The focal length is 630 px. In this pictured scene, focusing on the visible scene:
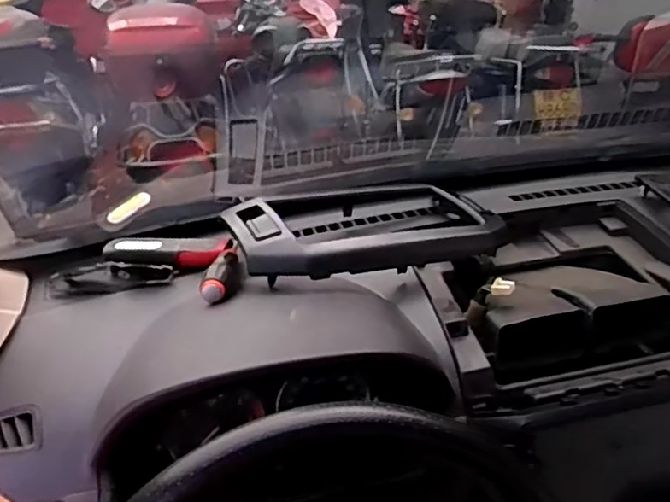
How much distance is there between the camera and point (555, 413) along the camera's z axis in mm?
627

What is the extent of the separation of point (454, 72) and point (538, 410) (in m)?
2.299

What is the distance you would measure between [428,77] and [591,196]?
199.6 cm

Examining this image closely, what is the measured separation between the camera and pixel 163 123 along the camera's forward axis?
8.758 ft

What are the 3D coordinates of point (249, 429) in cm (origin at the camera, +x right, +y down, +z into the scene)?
(-5.3, 11.2, 39.9)

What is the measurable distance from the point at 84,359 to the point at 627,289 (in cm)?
59.6

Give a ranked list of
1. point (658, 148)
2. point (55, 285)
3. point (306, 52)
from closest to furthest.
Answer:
point (55, 285) → point (658, 148) → point (306, 52)

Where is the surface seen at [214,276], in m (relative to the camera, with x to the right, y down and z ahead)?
(-0.125, 0.026, 0.662)

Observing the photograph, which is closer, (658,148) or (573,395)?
(573,395)

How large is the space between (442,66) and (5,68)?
5.675 feet

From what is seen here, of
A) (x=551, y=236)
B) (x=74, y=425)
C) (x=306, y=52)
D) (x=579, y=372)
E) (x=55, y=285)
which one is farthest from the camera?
(x=306, y=52)

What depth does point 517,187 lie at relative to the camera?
94.7cm

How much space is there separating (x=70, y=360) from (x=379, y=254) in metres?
0.327

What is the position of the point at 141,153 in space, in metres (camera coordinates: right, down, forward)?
(-0.819, -0.415, 2.712)

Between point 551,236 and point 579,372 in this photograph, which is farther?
point 551,236

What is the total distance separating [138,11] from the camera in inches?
104.12

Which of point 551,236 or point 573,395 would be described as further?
point 551,236

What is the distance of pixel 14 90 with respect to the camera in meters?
2.543

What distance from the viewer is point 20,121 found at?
2627 millimetres

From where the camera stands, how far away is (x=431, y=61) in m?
2.795

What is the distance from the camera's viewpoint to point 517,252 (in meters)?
0.827

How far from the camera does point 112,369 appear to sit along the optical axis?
617 mm

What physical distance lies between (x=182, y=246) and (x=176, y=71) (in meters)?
1.820
